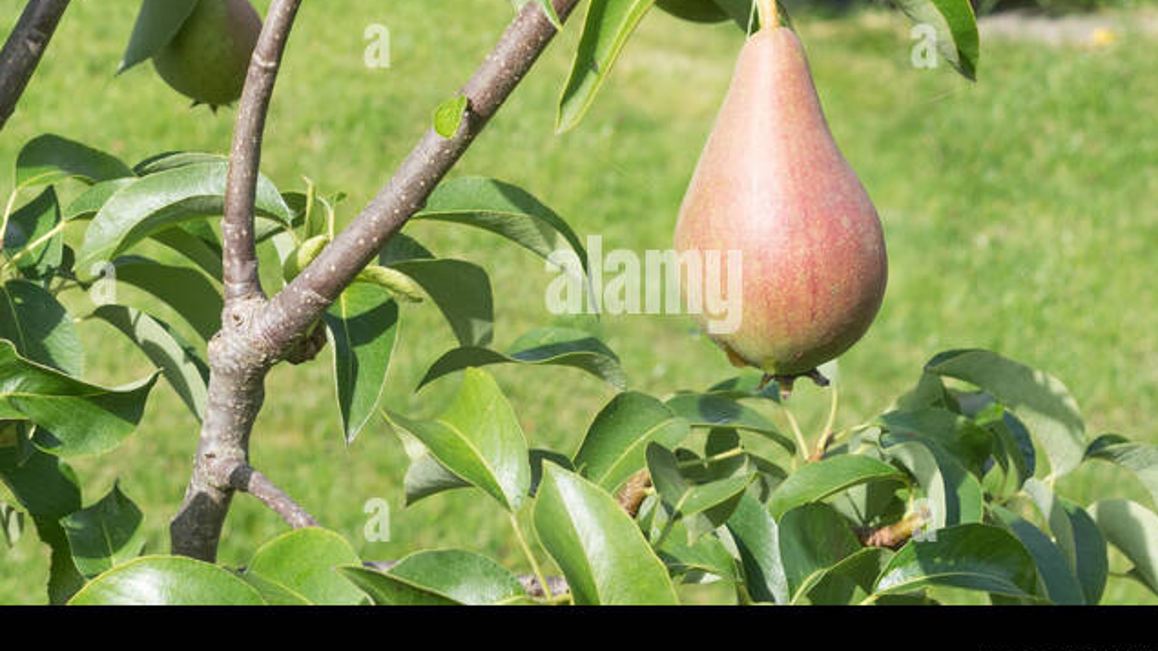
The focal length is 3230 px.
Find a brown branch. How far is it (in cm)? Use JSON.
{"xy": [387, 210], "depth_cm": 106.6}
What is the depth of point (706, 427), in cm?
119.0
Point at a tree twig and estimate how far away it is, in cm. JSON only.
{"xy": [265, 81], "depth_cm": 114.5}
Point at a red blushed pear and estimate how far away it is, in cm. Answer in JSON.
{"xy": [779, 217], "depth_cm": 95.1}
